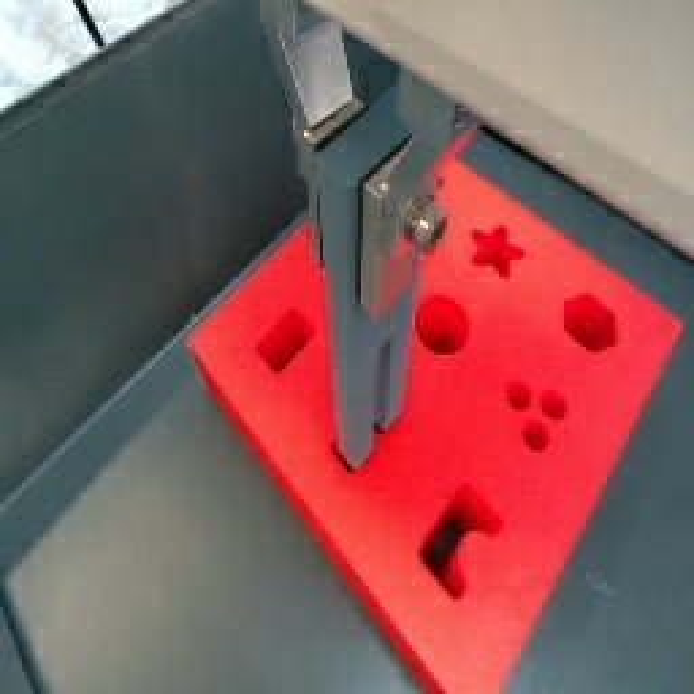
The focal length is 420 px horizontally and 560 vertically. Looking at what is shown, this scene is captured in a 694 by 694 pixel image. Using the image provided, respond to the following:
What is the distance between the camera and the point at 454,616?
0.669ft

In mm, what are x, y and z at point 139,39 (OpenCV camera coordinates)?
(-123, -143, 259)

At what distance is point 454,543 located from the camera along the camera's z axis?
0.857ft

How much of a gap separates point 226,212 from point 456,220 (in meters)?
0.178

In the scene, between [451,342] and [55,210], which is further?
[451,342]

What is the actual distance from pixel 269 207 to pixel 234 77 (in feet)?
0.275

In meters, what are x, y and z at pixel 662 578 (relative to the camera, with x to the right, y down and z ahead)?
(0.196, 0.106, 0.254)

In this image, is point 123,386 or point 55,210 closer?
point 55,210

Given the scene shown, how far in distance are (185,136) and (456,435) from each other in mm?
233

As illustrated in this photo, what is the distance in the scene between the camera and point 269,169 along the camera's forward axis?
0.350 meters

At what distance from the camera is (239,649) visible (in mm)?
245

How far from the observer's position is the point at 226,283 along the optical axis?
1.171ft

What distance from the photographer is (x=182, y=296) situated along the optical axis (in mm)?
333

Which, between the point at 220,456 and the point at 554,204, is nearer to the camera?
the point at 220,456

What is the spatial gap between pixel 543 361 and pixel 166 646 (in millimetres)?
261

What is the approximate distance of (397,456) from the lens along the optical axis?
0.239 meters

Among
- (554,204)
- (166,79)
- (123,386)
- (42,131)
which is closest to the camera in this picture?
(42,131)

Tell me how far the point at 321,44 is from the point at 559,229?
1.060ft

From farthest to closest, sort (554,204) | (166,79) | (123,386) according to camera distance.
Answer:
(554,204)
(123,386)
(166,79)

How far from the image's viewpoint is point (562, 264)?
0.294 m

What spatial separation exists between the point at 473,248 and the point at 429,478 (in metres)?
0.136

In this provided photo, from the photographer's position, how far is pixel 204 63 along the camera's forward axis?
28.5 cm

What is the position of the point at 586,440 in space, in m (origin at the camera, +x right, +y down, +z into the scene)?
(0.141, 0.040, 0.239)
